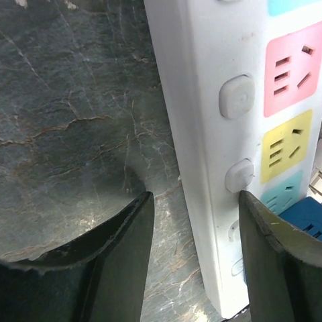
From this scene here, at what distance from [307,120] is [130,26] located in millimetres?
94

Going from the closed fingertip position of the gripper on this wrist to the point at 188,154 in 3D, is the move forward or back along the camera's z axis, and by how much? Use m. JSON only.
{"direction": "back", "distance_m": 0.022}

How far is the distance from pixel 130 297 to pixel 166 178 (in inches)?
2.78

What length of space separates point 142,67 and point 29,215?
0.250ft

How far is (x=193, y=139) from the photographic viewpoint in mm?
114

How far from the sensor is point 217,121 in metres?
0.11

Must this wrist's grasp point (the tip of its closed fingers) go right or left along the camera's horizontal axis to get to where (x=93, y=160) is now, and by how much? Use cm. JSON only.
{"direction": "left", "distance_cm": 4.6}

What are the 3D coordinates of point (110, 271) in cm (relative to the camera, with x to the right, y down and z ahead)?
(-1.2, 2.7, 7.3)

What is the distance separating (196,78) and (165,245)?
4.79 inches

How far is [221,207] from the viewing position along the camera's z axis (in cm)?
13.9

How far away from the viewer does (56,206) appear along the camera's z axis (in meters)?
0.13

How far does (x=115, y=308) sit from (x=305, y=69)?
114mm

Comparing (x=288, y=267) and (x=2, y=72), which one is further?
(x=2, y=72)

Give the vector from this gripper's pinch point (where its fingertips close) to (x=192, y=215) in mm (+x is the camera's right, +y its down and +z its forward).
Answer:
(0, 11, 13)

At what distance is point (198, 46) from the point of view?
0.289 feet

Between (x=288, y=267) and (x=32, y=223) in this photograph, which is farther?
(x=32, y=223)

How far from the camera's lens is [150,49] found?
11.5 cm

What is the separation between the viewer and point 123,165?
138 mm

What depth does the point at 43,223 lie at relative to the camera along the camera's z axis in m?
0.13

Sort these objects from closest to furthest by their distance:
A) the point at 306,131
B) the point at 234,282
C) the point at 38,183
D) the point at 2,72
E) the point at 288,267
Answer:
the point at 288,267, the point at 2,72, the point at 38,183, the point at 306,131, the point at 234,282

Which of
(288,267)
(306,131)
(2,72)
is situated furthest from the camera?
(306,131)

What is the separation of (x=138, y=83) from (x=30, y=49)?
0.04 m

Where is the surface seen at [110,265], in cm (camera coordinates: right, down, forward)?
(-1.2, 2.6, 7.4)

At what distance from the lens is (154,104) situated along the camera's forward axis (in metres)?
0.13

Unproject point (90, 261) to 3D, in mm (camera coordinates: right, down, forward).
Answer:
(-16, 23, 69)

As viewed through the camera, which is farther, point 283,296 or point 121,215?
point 121,215

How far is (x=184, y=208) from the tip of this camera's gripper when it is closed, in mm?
30
